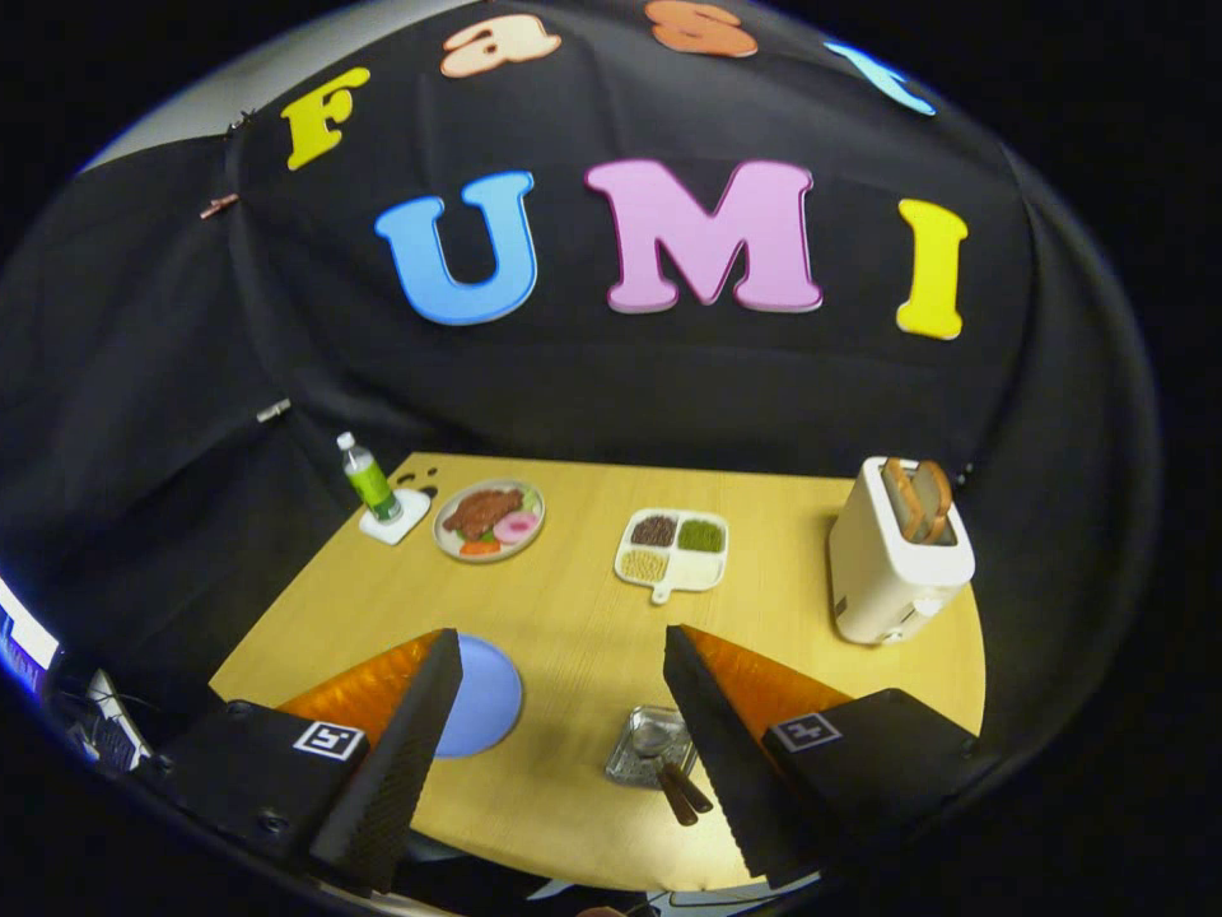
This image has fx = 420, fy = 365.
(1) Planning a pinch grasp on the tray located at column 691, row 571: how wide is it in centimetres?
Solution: 16.3 cm.
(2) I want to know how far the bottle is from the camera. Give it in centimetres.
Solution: 70.4 cm.
